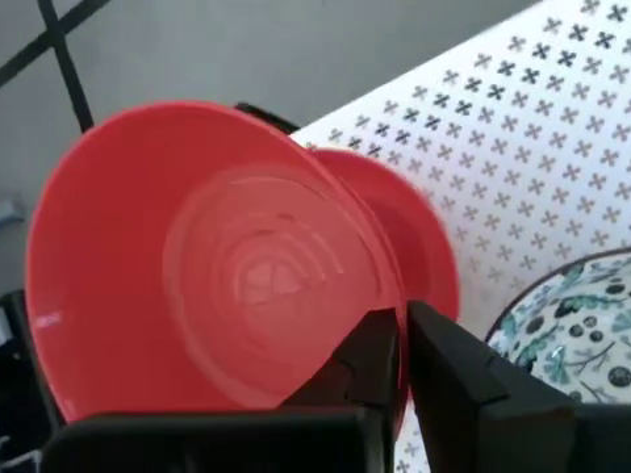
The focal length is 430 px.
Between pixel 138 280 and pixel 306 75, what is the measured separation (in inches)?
46.28

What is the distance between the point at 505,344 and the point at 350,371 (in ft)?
0.332

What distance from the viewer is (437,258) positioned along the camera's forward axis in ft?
0.603

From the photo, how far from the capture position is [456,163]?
19.7cm

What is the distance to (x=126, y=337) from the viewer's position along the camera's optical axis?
5.64 inches

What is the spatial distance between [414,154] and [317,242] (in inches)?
4.02

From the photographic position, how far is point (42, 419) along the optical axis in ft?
5.157

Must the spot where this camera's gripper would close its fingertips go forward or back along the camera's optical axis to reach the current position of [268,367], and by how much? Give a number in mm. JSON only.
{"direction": "forward", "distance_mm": 30}

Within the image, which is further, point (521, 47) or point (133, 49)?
point (133, 49)

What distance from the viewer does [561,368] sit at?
0.499ft

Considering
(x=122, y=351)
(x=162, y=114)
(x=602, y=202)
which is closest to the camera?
(x=162, y=114)

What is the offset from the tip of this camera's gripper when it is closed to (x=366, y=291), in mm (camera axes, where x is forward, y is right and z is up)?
(13, -6, 5)

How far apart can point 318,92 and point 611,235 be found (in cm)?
112.1

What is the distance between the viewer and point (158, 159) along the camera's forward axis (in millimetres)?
128

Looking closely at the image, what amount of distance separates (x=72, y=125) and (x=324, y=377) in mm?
1848

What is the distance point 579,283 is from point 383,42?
44.04 inches

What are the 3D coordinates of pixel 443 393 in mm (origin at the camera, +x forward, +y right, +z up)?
(73, 23, -28)

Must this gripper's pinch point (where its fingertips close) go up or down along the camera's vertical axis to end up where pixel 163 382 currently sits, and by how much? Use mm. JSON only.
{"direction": "down", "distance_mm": 27}

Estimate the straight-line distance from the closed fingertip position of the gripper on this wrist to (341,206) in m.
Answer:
0.033

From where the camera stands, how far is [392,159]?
210mm

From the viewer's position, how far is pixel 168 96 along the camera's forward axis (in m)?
1.444

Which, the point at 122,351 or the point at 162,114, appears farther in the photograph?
the point at 122,351

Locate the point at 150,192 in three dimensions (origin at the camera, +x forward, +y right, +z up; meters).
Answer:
(0.135, -0.050, 0.013)

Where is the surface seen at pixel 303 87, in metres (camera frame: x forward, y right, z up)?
(1.229, -0.033, 0.427)

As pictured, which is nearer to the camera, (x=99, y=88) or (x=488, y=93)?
(x=488, y=93)

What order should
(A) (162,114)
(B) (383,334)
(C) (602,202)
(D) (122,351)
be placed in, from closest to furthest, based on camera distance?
(B) (383,334) → (A) (162,114) → (D) (122,351) → (C) (602,202)

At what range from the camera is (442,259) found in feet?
0.602
